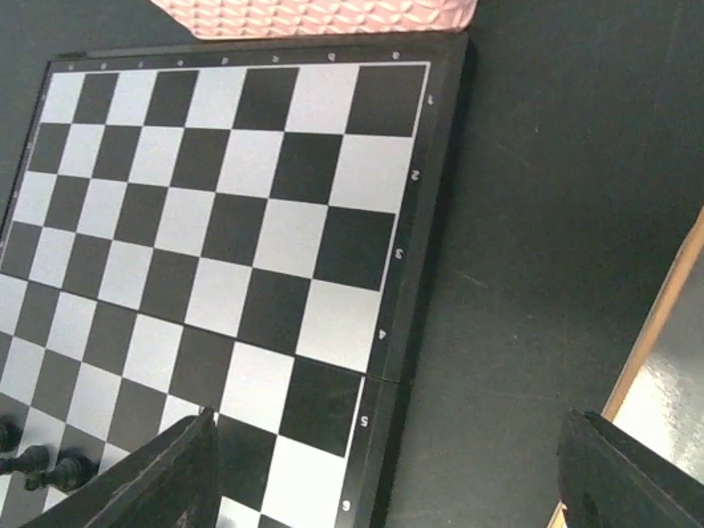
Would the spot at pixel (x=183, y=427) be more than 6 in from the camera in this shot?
No.
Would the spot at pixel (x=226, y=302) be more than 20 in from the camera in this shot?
No.
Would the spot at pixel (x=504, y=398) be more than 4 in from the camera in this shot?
Yes.
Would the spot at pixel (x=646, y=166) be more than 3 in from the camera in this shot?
Yes.
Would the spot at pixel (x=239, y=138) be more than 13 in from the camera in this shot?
No.
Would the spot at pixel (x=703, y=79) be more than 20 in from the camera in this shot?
No.
